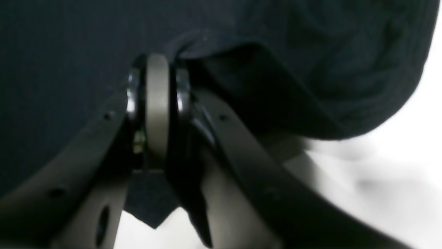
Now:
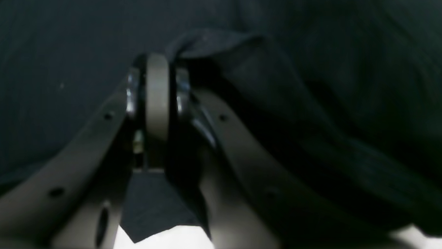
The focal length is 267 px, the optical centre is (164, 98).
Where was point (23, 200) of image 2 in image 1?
on the gripper
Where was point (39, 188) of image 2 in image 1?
on the gripper
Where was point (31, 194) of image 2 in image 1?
on the gripper
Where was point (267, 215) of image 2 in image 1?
on the gripper
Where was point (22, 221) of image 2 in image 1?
on the gripper
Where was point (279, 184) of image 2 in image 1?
on the gripper
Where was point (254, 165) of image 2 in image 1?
on the gripper
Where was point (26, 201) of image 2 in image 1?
on the gripper
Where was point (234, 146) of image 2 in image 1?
on the gripper
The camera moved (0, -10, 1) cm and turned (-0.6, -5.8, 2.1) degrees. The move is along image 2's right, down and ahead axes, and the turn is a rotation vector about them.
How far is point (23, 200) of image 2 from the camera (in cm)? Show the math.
In image 1: it moves with the camera, so can't triangulate
Depth ~ 5.5 cm
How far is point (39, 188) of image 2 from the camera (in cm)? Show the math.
In image 1: it moves with the camera, so can't triangulate
Depth ~ 5.8 cm
